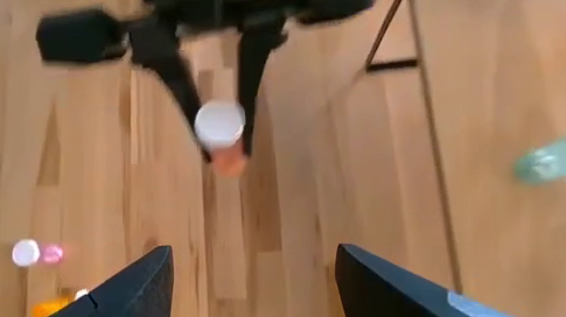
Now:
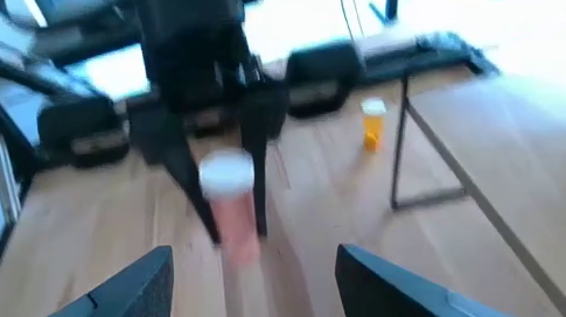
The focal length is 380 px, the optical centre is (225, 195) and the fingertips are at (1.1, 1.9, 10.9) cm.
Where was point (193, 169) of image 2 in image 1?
[187, 95]
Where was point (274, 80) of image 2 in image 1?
out of view
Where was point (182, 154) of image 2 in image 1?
[177, 79]
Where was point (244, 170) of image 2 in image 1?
[237, 126]
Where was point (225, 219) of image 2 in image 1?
[215, 155]
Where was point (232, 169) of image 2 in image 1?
[227, 126]
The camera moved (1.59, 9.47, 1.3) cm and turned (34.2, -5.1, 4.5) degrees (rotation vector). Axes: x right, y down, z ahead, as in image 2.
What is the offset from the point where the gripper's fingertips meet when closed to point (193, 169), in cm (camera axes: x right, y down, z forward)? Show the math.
Match in image 1: (187, 95)
Lens distortion: small
Corrected for the turn = (187, 95) rotated by (-34.2, 5.1, -4.5) degrees = (223, 331)
Disparity in y = 331 − 169 = 162 px
Pixels from centre = 331 − 195 = 136 px
Depth = (focal length × move down − pixels from centre × move ahead) / disparity = (380 × 9.47 − 136 × 1.3) / 162 = (3598.6 − 176.8) / 162 = 3421.8 / 162 = 21.1 cm
Right of the camera = (x − centre x) × depth / focal length = (193 − 225) × 21.1 / 380 = -1.8 cm
Down from the camera = (y − centre y) × depth / focal length = (169 − 195) × 21.1 / 380 = -1.4 cm
Offset = (right, down, depth) − fingertips = (-1.8, -1.4, 21.1) − (1.1, 1.9, 10.9) = (-2.9, -3.3, 10.2) cm
Would closing now pinch that exact spot? no
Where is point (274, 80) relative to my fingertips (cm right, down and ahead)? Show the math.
Match in image 1: out of view, so can't triangulate
Depth by eye ≈ 22.5 cm
Right of the camera = (x − centre x) × depth / focal length = (274 − 225) × 22.5 / 380 = 2.9 cm
Down from the camera = (y − centre y) × depth / focal length = (80 − 195) × 22.5 / 380 = -6.8 cm
Offset = (right, down, depth) − fingertips = (2.9, -6.8, 22.5) − (1.1, 1.9, 10.9) = (1.8, -8.7, 11.6) cm
Would closing now pinch that exact spot? no
